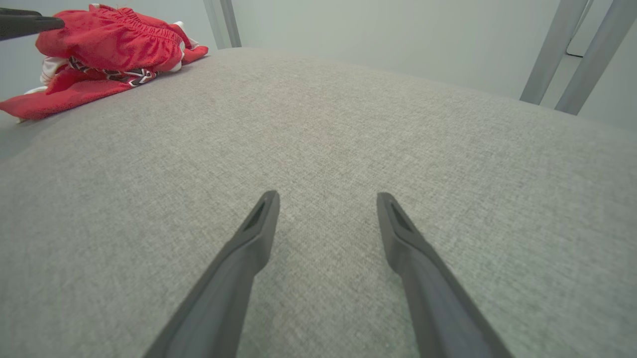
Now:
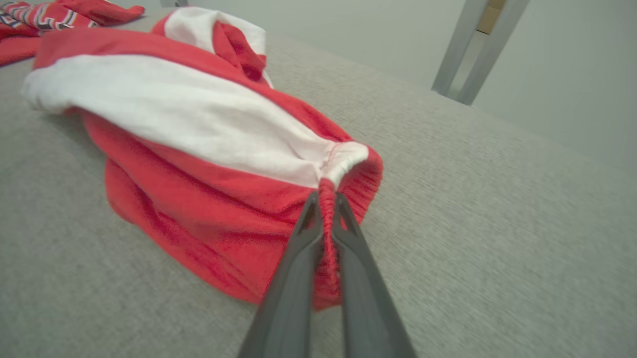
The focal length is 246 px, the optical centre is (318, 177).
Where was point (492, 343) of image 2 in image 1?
out of view
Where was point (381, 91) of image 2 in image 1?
[512, 112]
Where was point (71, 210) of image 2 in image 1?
[123, 308]
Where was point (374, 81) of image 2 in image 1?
[494, 101]
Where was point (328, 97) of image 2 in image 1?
[449, 123]
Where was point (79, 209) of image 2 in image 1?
[135, 308]
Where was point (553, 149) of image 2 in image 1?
out of view
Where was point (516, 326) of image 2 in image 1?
out of view
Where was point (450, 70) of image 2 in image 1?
[544, 87]
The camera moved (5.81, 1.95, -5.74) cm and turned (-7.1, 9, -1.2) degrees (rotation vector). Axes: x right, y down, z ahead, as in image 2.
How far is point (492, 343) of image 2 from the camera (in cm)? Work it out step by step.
Match in image 1: out of view, so can't triangulate
Estimated depth: about 10.9 cm
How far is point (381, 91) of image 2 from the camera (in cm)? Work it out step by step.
Match in image 1: (512, 112)
Lens distortion: small
Without the rotation = (512, 112) rotated by (7.1, -9, 1.2) degrees = (463, 90)
Disparity in x = 463 - 381 = 82 px
Pixels from centre = 463 - 318 = 145 px
Depth = (focal length * move right - pixels from centre * move ahead) / disparity = (246 * 5.81 - 145 * (-5.74)) / 82 = (1429.26 - (-832.3)) / 82 = 2261.56 / 82 = 27.6 cm
